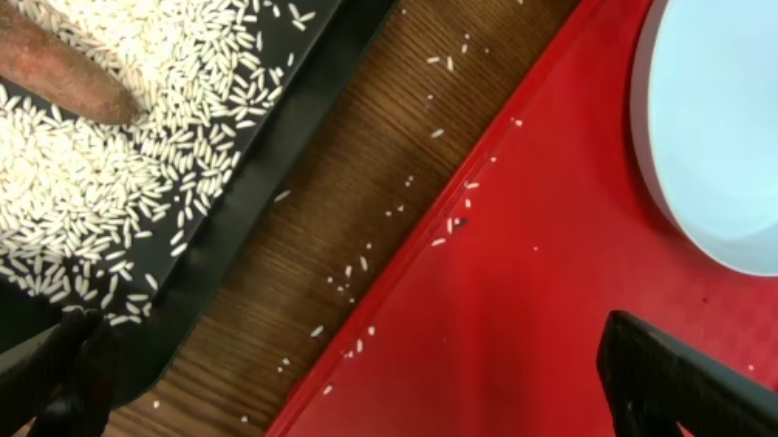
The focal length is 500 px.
Q: How far ahead of the fingertips, in the direction they point, is the pale blue bowl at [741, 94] in metres?
A: 0.168 m in the pointing direction.
Q: How far is the red tray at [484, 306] from the end of the gripper fingers in metres?
A: About 0.147 m.
Q: For alignment with the pale blue bowl, would you move the gripper left or right?
A: Looks like right.
